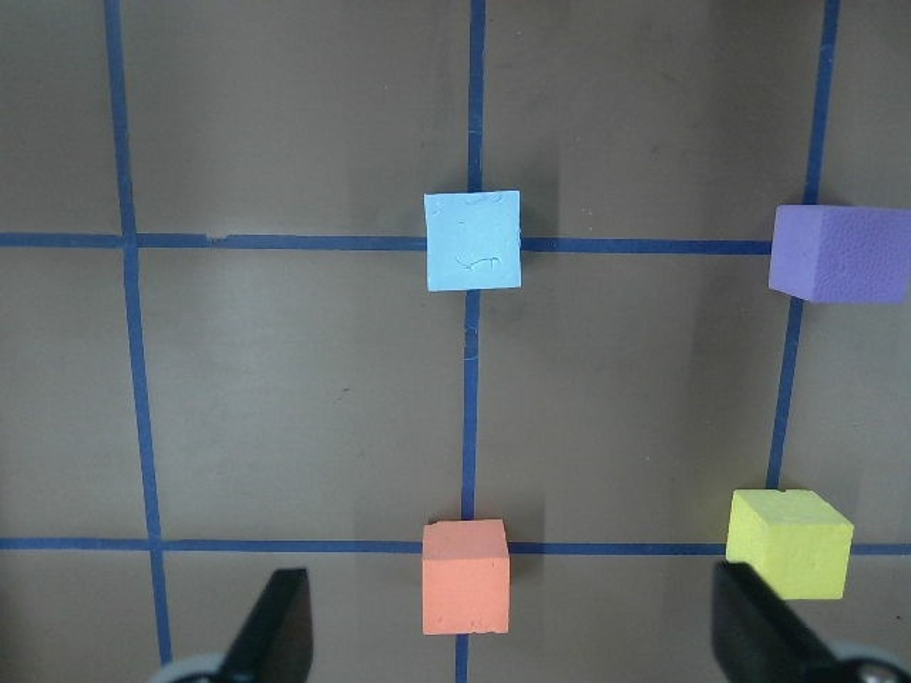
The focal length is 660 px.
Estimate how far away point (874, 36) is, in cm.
44.5
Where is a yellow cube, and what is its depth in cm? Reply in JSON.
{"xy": [786, 541], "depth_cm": 46.2}
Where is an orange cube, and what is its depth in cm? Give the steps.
Position in the image: (466, 576)
Edge pixels: (466, 521), (466, 633)
Size in pixels = 633 - 521 = 112 px
True size ≈ 7.9 cm
Depth = focal length · true size / size in pixels = 660 · 7.9 / 112 = 46.6 cm
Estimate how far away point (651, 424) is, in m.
0.504
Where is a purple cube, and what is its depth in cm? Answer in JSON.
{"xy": [840, 255], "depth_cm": 41.5}
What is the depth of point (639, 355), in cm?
49.2
